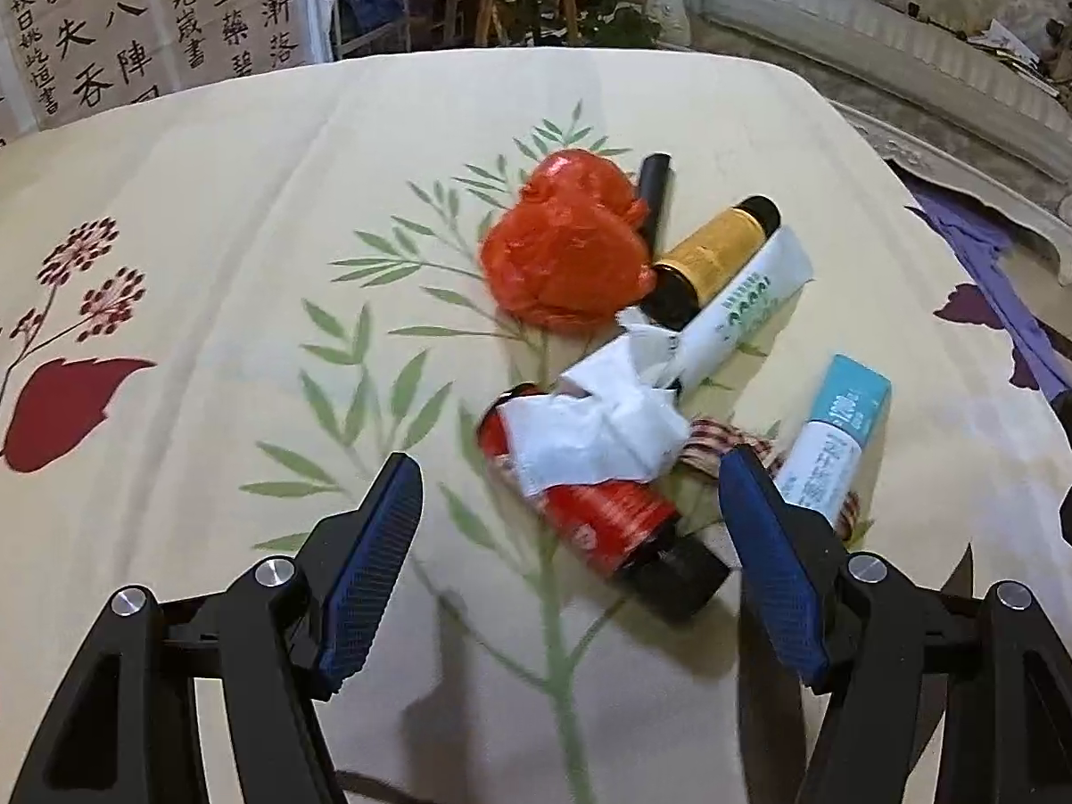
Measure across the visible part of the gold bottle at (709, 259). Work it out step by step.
True size ≈ 2.1 cm
Opposite edges: (687, 236), (730, 281)
Apparent size = √((730 - 687)² + (281 - 236)²) = 62 px
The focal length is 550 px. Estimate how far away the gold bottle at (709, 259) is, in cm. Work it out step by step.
Depth = focal length · true size / apparent size = 550 · 2.1 / 62 = 18.6 cm
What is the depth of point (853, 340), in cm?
18.5
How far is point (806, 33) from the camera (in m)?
1.288
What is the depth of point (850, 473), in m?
0.127
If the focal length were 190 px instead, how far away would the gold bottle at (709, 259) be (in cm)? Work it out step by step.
Depth = focal length · true size / apparent size = 190 · 2.1 / 62 = 6.4 cm
